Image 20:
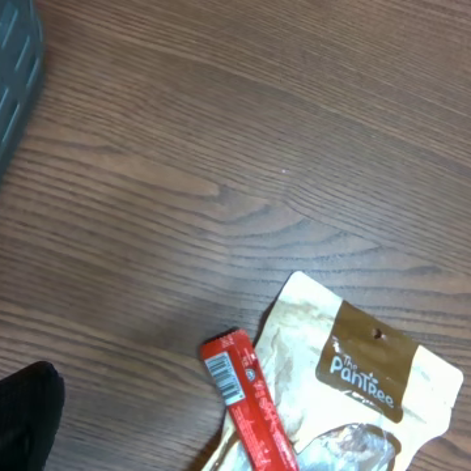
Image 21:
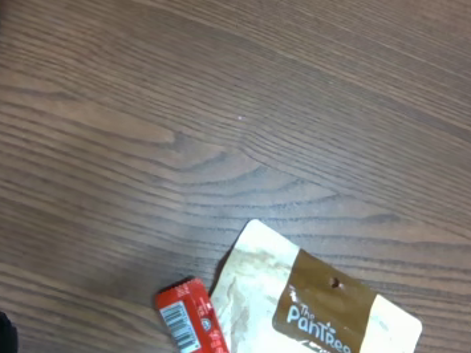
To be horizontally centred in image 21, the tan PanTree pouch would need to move left.
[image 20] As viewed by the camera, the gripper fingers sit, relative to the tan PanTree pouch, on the left.
